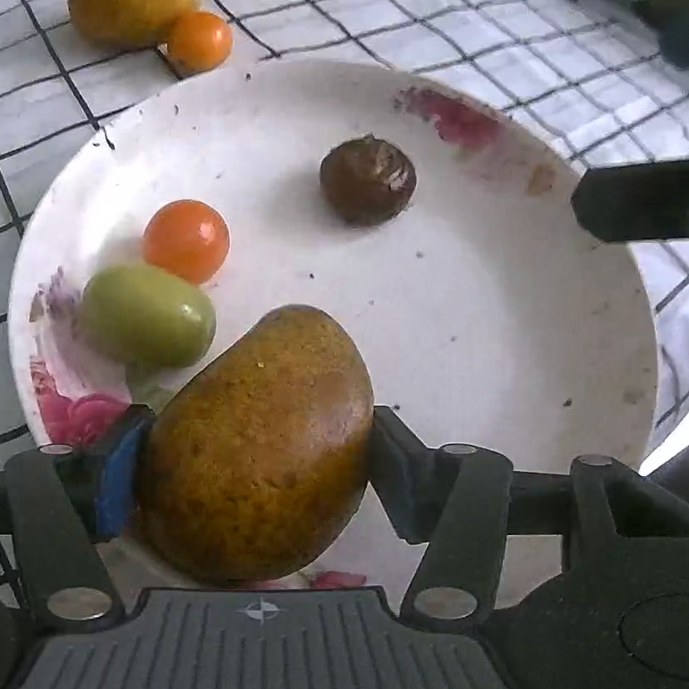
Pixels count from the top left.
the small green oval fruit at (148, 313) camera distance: 16.8 cm
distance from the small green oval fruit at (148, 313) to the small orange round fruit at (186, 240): 3.1 cm
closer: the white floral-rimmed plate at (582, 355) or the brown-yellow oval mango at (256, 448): the brown-yellow oval mango
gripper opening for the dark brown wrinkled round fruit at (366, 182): 3.5 cm
